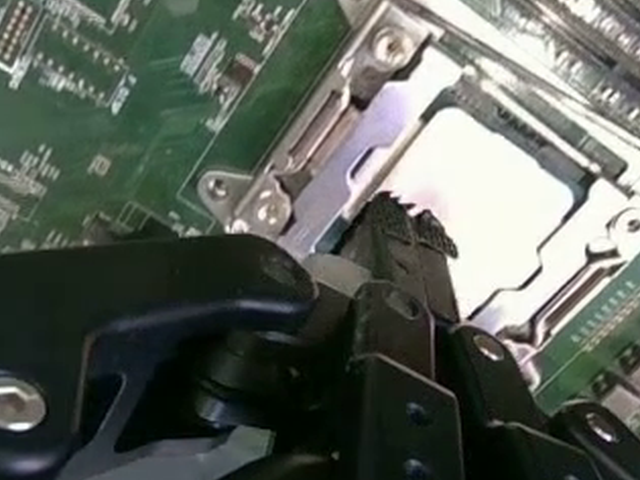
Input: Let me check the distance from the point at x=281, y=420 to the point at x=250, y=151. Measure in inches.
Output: approximately 3.5 inches
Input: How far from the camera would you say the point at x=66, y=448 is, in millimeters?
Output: approximately 69 millimeters
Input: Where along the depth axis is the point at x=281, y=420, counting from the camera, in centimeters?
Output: approximately 11.1 centimeters
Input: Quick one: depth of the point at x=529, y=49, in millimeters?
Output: approximately 172 millimeters
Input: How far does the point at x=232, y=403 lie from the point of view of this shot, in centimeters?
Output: approximately 10.7 centimeters
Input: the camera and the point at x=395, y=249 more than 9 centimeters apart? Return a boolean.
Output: true
